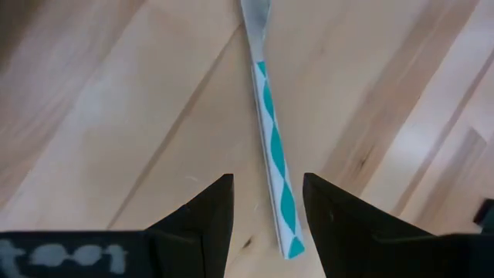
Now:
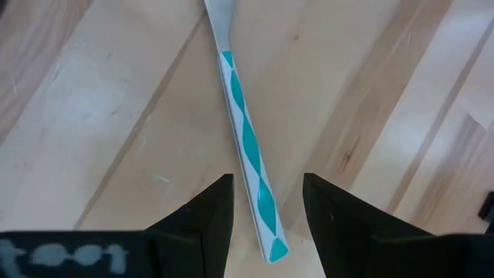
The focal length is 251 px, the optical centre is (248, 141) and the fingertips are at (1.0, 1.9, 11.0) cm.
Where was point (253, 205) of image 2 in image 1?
[276, 206]
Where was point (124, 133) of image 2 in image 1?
[161, 135]
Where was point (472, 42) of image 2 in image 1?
[482, 57]
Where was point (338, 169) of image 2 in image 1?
[352, 174]
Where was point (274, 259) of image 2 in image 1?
[292, 256]
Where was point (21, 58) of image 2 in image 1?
[69, 60]
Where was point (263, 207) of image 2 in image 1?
[285, 208]
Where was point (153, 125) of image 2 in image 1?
[189, 128]
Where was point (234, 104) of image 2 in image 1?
[265, 112]
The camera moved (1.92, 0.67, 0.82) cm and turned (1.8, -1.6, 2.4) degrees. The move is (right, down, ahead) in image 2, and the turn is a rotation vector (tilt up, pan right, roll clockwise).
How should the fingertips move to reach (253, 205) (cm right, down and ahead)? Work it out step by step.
Match in image 1: (276, 206)
Lens distortion: small
Corrected for the turn = (276, 206) rotated by (-1.8, 1.6, -2.4) degrees = (286, 213)
Disparity in x = 286 - 253 = 33 px
Pixels from centre = 286 - 248 = 38 px
Depth = (focal length * move right - pixels from centre * move ahead) / disparity = (251 * 1.92 - 38 * 0.82) / 33 = (481.92 - 31.16) / 33 = 450.76 / 33 = 13.7 cm
Right of the camera = (x - centre x) * depth / focal length = (253 - 248) * 13.7 / 251 = 0.3 cm
Down from the camera = (y - centre y) * depth / focal length = (205 - 141) * 13.7 / 251 = 3.5 cm
From the fingertips = (right, down, depth) - fingertips = (0.3, 3.5, 13.7) - (1.0, 1.9, 11.0) = (-0.7, 1.6, 2.7) cm
If I closed now, would that point be between the fingertips? no
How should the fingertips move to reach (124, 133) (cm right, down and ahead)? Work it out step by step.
Match in image 1: (161, 135)
Lens distortion: small
Corrected for the turn = (161, 135) rotated by (-1.8, 1.6, -2.4) degrees = (169, 146)
Disparity in x = 169 - 124 = 45 px
Pixels from centre = 169 - 248 = -79 px
Depth = (focal length * move right - pixels from centre * move ahead) / disparity = (251 * 1.92 - (-79) * 0.82) / 45 = (481.92 - (-64.78)) / 45 = 546.7 / 45 = 12.1 cm
Right of the camera = (x - centre x) * depth / focal length = (124 - 248) * 12.1 / 251 = -6.0 cm
Down from the camera = (y - centre y) * depth / focal length = (133 - 141) * 12.1 / 251 = -0.4 cm
From the fingertips = (right, down, depth) - fingertips = (-6.0, -0.4, 12.1) - (1.0, 1.9, 11.0) = (-7.0, -2.3, 1.1) cm
If I closed now, would that point be between the fingertips? no
